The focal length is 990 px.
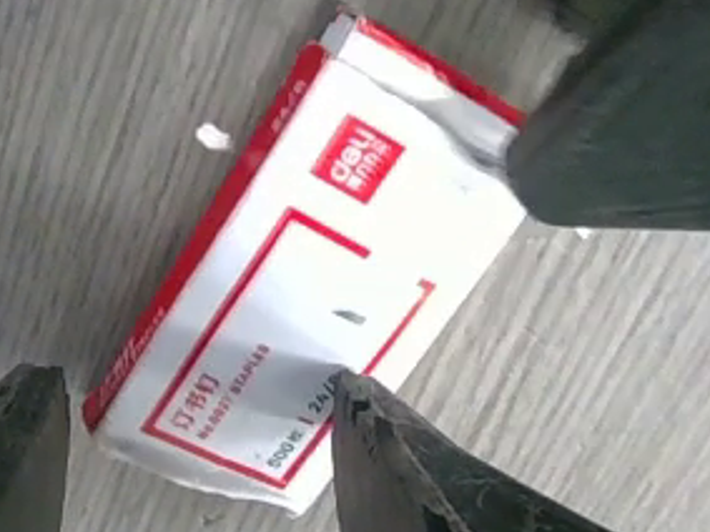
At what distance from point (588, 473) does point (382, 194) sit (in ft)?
0.256

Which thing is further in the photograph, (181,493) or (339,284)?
(181,493)

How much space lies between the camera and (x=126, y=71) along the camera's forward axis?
0.448ft

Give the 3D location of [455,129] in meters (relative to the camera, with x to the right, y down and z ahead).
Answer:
(0.013, -0.019, 0.139)

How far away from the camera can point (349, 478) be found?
0.129 m

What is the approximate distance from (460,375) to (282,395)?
36 millimetres

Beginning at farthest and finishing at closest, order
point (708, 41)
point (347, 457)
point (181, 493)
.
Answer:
point (181, 493) → point (347, 457) → point (708, 41)

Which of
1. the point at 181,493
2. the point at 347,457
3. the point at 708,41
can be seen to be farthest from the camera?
the point at 181,493

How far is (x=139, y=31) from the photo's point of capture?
13.4 cm

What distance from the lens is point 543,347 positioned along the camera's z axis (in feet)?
0.567

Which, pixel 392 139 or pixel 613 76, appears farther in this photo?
pixel 392 139

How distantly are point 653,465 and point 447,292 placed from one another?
6.7 cm

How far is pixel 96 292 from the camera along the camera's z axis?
0.489 feet

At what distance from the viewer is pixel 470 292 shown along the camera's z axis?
0.542 ft

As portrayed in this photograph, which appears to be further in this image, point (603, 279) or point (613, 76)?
point (603, 279)

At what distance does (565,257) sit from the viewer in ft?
0.546

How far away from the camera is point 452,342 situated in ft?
0.552

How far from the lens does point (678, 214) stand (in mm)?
119

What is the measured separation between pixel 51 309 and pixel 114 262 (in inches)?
0.50

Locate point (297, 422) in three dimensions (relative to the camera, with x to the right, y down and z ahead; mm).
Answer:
(-9, 24, 152)

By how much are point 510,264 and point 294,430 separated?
1.74 inches

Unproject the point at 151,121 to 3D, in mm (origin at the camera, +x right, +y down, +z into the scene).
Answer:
(-29, -21, 140)
